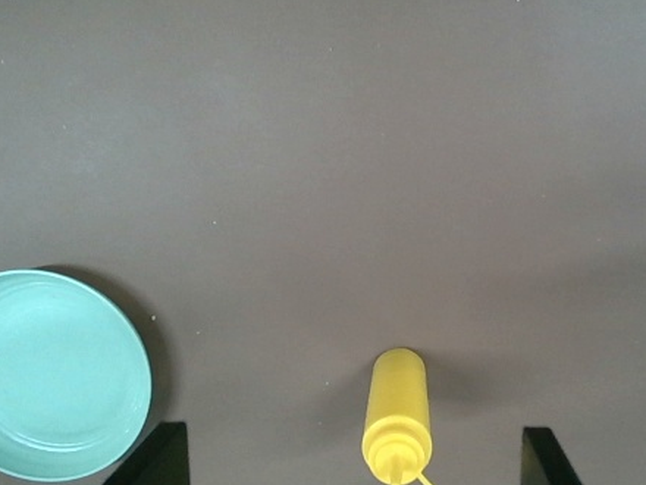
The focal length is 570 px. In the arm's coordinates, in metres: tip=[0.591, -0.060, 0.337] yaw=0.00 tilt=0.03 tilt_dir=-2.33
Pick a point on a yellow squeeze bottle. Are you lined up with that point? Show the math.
Yellow squeeze bottle: pixel (397, 416)
Going straight down, the gripper lands at: (388, 246)
Gap right in the picture ≈ 0.008 m
Gap up in the picture ≈ -0.094 m
Picture right, in the arm's axes = (cos(yaw), sin(yaw)) = (cos(0.00), sin(0.00)) = (1.000, 0.000)
Picture up, in the arm's axes = (-sin(yaw), cos(yaw)) = (0.000, 1.000)
Move = gap right × picture right + gap up × picture up = 0.008 × (1.000, 0.000) + (-0.094) × (0.000, 1.000) = (0.008, -0.094) m
New position = tip + move = (0.591, -0.060) + (0.008, -0.094) = (0.599, -0.154) m
Distance to move = √(0.008² + (-0.094)²) = 0.094 m
Lined up (within 0.02 m)? 0.094 ≥ 0.02, so no
